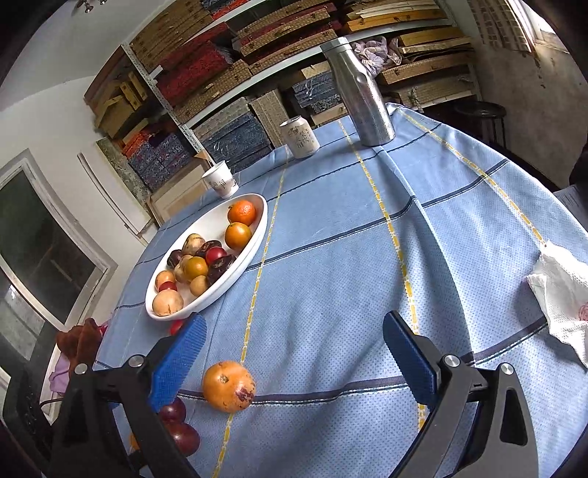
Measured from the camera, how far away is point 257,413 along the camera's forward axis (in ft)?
0.476

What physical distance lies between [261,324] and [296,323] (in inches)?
1.60

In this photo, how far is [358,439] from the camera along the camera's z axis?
0.323 ft

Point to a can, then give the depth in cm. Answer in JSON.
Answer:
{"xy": [301, 136], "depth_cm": 43.7}

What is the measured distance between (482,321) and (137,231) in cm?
181.7

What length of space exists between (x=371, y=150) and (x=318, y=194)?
0.138 meters

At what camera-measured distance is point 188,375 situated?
20.6 cm

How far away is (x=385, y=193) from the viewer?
10.06 inches

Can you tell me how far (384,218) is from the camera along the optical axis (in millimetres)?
228

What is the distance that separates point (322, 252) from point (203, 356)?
176 millimetres

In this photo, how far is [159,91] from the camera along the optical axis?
0.940 m

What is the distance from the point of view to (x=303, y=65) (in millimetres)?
1004

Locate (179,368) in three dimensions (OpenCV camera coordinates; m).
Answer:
(-0.048, 0.049, 0.076)

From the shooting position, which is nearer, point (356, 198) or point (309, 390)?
point (309, 390)

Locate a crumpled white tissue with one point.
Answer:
[562,298]

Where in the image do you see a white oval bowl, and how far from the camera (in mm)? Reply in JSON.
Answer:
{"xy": [253, 250], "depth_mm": 265}

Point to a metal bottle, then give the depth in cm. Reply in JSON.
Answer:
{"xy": [358, 95], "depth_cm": 30.6}

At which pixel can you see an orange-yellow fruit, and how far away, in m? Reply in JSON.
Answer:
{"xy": [228, 385], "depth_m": 0.143}

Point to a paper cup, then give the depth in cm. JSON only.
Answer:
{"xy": [220, 182], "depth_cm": 52.4}

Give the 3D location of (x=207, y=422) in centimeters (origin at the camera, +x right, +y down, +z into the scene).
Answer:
(-8.1, 15.9, 15.3)

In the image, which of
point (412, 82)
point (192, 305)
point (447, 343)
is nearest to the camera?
point (447, 343)

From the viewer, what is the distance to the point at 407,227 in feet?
0.652

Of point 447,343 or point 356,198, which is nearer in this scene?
point 447,343
